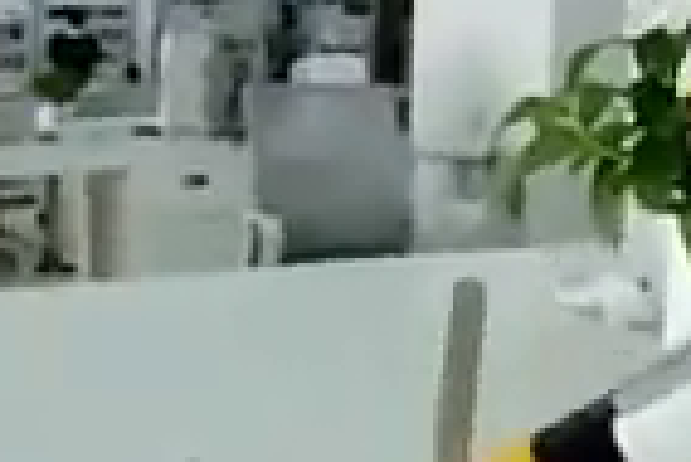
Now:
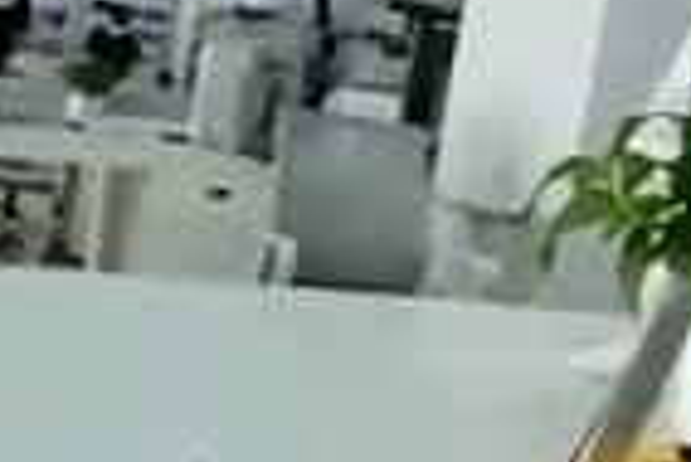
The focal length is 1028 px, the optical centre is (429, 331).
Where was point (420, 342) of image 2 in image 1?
[403, 304]
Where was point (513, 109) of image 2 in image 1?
[477, 51]
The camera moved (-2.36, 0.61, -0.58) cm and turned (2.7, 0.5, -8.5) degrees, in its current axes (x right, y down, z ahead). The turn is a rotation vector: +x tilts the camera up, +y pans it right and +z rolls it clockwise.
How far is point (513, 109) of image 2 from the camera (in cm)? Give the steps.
Same point in image 1: (477, 51)
Lens distortion: too large to triangulate
Estimated depth ≈ 343.8 cm
